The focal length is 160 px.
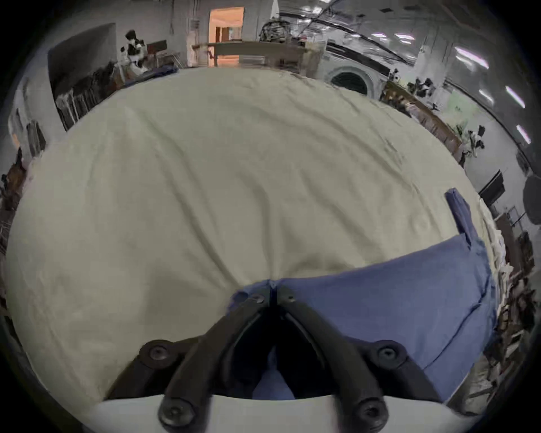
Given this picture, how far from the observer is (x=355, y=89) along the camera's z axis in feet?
3.057

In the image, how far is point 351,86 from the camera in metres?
0.913

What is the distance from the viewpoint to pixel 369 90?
2.926 feet

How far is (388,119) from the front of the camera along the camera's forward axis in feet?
1.243
